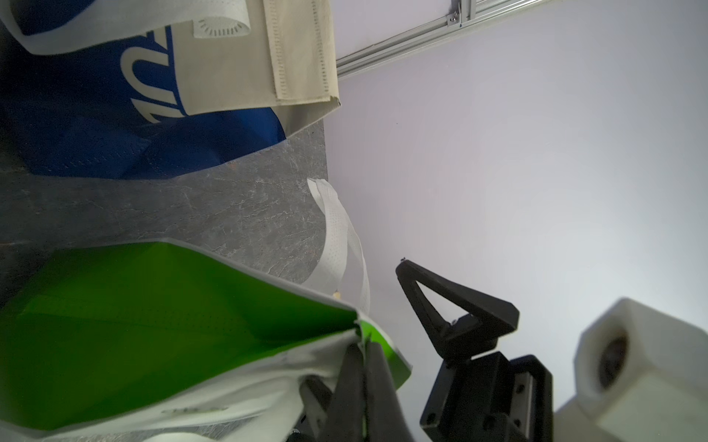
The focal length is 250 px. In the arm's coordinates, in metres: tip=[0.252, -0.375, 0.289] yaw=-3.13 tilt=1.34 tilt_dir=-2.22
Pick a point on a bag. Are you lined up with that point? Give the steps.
Bag: at (166, 102)
Where the gripper would land if lowered straight down: (357, 358)
Offset right in the image ≈ -0.043 m
Offset up in the image ≈ 0.121 m
Image right, in the arm's axes = (cos(yaw), sin(yaw)) = (cos(-3.13), sin(-3.13)) = (-1.000, -0.012)
Image up, in the arm's axes = (-sin(yaw), cos(yaw)) = (0.012, -1.000)
Move = offset right × image right + offset up × image up = -0.043 × (-1.000, -0.012) + 0.121 × (0.012, -1.000) = (0.044, -0.120) m
New position = tip + move = (0.252, -0.375) + (0.044, -0.120) = (0.296, -0.495) m
Length of the move = √(0.044² + (-0.120)²) = 0.128 m
Lined up (within 0.02 m)? 0.128 ≥ 0.02, so no
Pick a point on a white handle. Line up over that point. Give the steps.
White handle: at (109, 20)
Where the gripper would land if lowered straight down: (357, 358)
Offset right in the image ≈ -0.073 m
Offset up in the image ≈ 0.144 m
Image right, in the arm's axes = (cos(yaw), sin(yaw)) = (cos(-3.13), sin(-3.13)) = (-1.000, -0.012)
Image up, in the arm's axes = (-sin(yaw), cos(yaw)) = (0.012, -1.000)
Move = offset right × image right + offset up × image up = -0.073 × (-1.000, -0.012) + 0.144 × (0.012, -1.000) = (0.075, -0.143) m
New position = tip + move = (0.252, -0.375) + (0.075, -0.143) = (0.327, -0.518) m
Length of the move = √(0.075² + (-0.143)²) = 0.161 m
Lined up before the move (within 0.02 m)? 0.161 ≥ 0.02, so no
